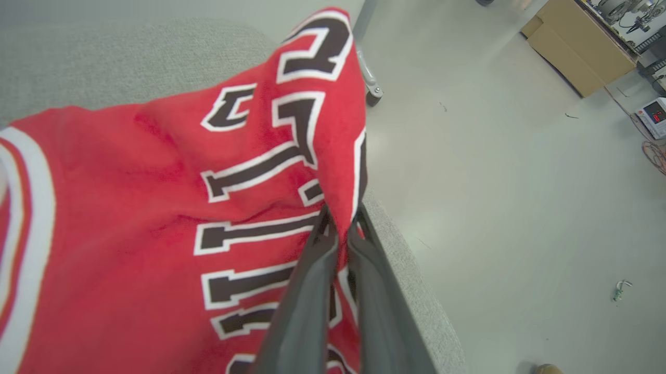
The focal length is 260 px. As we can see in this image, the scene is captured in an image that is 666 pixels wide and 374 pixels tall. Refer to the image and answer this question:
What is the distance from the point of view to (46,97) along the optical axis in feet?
0.461
